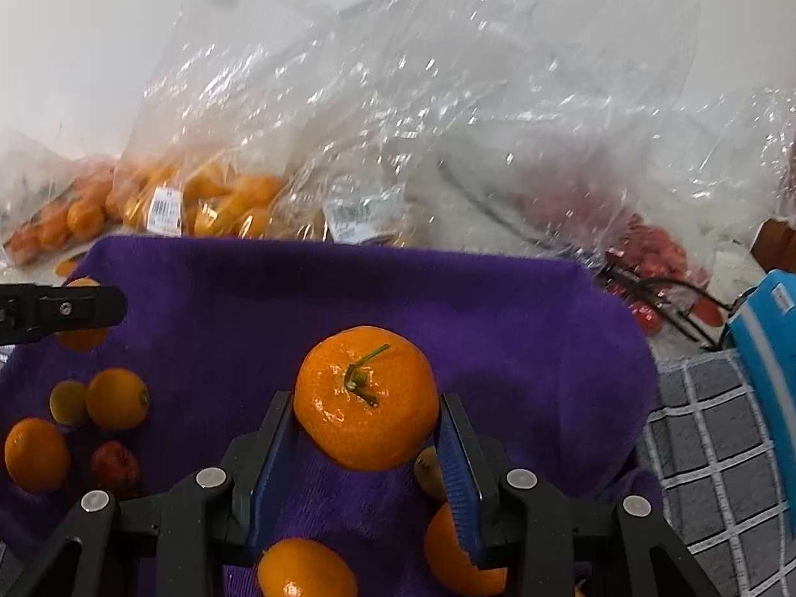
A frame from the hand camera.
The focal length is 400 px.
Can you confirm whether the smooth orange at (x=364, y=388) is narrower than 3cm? No
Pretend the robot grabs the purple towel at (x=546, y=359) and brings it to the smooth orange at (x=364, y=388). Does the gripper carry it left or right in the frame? Left
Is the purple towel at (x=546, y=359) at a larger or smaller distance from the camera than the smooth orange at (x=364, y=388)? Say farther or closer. Farther
